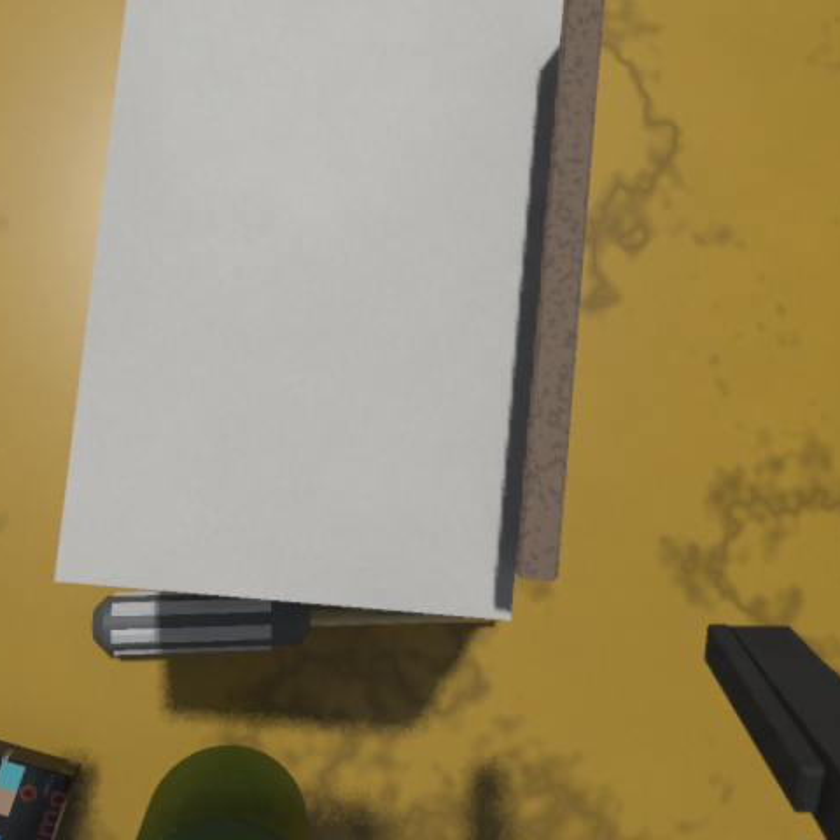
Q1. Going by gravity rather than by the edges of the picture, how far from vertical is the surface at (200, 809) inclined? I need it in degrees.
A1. ~0°

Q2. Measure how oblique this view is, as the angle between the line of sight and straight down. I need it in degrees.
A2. ~10°

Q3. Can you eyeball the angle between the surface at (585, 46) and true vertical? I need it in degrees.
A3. ~76°

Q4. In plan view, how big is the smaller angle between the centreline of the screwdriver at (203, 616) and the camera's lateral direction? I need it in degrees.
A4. ~1°

